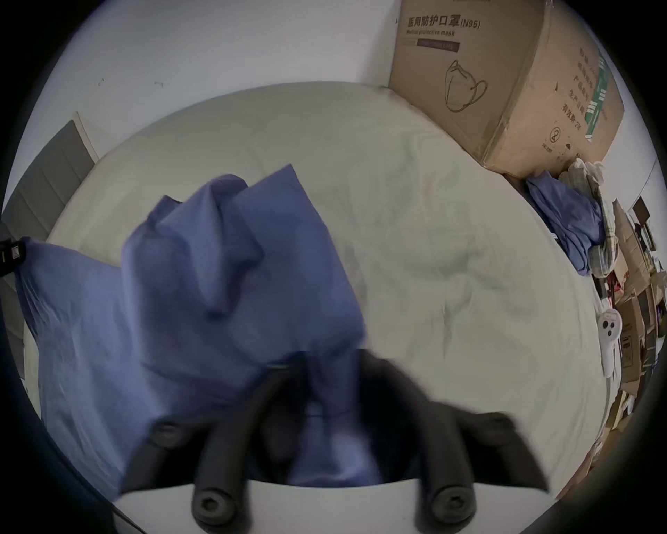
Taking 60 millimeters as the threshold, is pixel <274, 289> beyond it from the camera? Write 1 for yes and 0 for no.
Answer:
1
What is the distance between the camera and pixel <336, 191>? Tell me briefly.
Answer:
Looks like 178 millimeters.
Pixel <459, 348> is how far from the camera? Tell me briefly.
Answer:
Maybe 114 millimeters.
